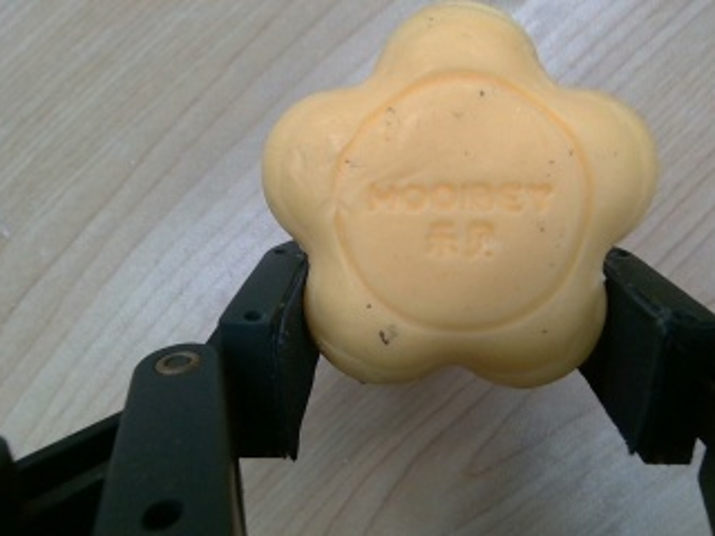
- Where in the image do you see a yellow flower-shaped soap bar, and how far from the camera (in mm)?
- (459, 202), 61 millimeters
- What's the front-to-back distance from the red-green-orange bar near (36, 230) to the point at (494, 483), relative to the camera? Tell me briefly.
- I'd need a view that shows the red-green-orange bar, and this one doesn't.
